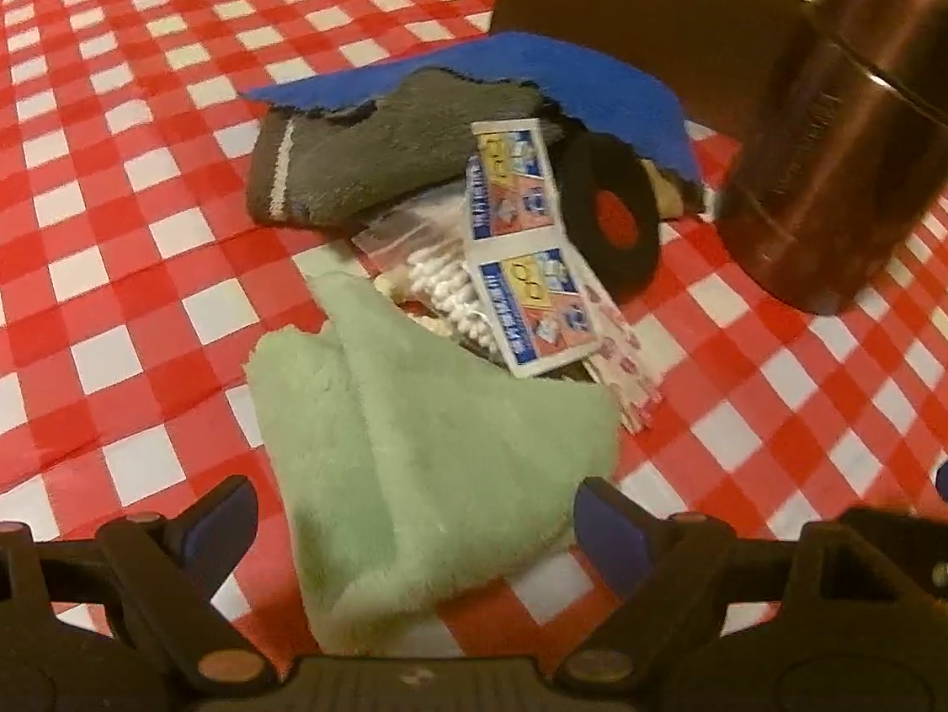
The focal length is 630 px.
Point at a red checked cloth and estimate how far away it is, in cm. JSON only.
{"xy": [56, 291], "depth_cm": 26.1}
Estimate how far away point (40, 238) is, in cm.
27.7
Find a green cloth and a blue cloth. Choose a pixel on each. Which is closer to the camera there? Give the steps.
Green cloth: pixel (426, 470), depth ≈ 17.7 cm
Blue cloth: pixel (613, 98), depth ≈ 29.8 cm
Compare the depths: 17.7 < 29.8
Answer: green cloth
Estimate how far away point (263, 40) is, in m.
0.399
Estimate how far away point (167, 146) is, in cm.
32.6
